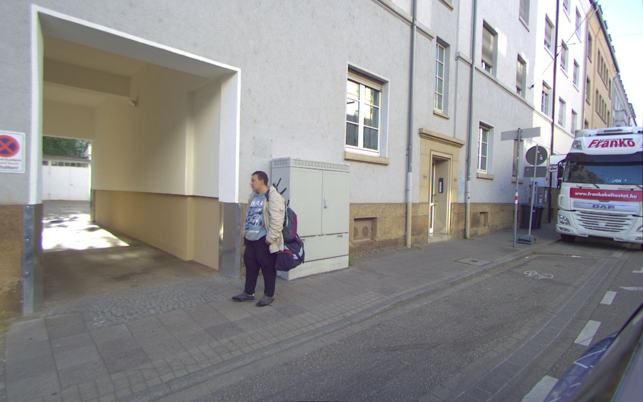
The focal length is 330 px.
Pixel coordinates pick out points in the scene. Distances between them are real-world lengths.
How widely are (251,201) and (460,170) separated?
8261 millimetres

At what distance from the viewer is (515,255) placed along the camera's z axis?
7885 millimetres

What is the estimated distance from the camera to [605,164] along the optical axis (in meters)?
10.3

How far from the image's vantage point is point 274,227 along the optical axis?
3.87m

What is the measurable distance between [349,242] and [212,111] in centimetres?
325

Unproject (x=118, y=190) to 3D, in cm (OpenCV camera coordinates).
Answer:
(-607, -21, 1015)

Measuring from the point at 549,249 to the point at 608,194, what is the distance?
3106mm

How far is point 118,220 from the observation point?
10.2 m

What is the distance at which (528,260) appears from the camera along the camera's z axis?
7.76m

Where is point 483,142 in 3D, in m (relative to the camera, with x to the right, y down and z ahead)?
(6.00, -1.91, 12.02)

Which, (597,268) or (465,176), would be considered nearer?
(597,268)

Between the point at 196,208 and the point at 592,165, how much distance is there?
1182cm

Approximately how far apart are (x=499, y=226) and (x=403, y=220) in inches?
267

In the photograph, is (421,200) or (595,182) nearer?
(421,200)

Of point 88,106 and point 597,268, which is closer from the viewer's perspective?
point 597,268

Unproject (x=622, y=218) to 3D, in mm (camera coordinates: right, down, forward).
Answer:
(9075, 611, 9893)

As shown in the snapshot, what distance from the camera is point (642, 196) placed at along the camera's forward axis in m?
9.45

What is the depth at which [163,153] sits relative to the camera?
7056mm

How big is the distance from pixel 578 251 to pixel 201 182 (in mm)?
9659

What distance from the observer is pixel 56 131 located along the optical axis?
11.7 m

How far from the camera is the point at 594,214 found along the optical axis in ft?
33.7

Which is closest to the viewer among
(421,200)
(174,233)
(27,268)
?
(27,268)

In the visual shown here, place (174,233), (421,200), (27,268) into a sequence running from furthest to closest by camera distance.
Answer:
(421,200)
(174,233)
(27,268)
